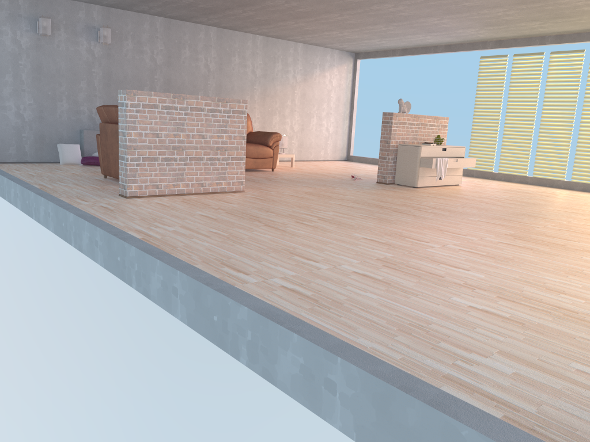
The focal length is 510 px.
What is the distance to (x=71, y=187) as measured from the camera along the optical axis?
5582 mm

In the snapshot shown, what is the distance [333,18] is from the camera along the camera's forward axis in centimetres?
803

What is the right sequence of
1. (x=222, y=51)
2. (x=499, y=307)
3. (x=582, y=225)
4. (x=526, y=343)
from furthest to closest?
(x=222, y=51)
(x=582, y=225)
(x=499, y=307)
(x=526, y=343)

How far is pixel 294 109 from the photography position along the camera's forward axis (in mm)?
10882

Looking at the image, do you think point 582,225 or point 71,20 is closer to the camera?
point 582,225

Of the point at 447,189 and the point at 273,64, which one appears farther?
the point at 273,64

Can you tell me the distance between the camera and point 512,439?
3.92ft

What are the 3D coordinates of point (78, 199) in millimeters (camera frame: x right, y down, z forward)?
(-2074, -207, 4886)

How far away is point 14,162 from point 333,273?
21.6 ft

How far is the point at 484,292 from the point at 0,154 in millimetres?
7309

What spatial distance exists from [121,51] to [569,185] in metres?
7.67

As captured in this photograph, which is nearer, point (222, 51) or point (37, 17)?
point (37, 17)

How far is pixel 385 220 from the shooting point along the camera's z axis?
4.67 m

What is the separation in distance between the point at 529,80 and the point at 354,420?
875 centimetres

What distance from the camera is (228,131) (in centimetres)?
571

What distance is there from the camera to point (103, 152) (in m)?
6.32

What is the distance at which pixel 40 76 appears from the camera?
7670 mm

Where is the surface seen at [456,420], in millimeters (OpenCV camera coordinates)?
(397, 493, 1261)

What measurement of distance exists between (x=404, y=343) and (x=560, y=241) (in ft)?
9.16

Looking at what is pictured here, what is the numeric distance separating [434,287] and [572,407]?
3.89 feet

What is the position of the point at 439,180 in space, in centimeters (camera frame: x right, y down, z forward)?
(217, -61, 768)

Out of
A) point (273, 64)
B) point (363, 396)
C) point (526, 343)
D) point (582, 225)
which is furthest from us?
point (273, 64)

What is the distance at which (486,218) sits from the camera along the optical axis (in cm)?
511
